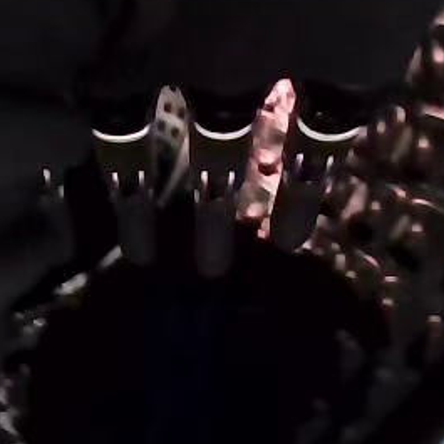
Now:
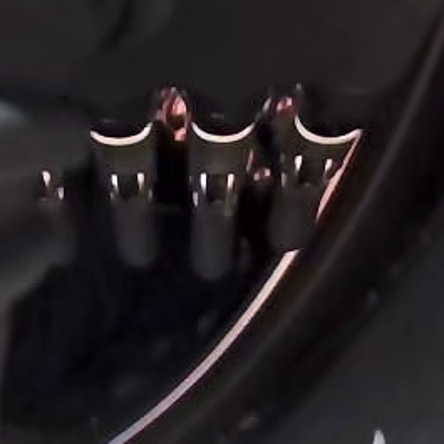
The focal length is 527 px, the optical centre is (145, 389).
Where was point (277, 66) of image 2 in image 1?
on the gripper
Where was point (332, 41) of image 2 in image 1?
on the gripper
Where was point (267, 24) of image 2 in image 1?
on the gripper
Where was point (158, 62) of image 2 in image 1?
on the gripper
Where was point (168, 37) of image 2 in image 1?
on the gripper
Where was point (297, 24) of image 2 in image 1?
on the gripper
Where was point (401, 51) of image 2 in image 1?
on the gripper
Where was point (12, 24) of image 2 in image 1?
on the gripper
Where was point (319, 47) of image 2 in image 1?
on the gripper
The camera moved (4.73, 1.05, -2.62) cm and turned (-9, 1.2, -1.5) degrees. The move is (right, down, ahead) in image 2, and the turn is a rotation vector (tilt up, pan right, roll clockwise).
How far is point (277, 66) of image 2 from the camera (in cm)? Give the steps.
Match in image 1: it moves with the camera, so can't triangulate
Estimated depth ≈ 7.0 cm
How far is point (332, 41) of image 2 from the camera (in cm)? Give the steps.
Match in image 1: it moves with the camera, so can't triangulate
Estimated depth ≈ 6.7 cm
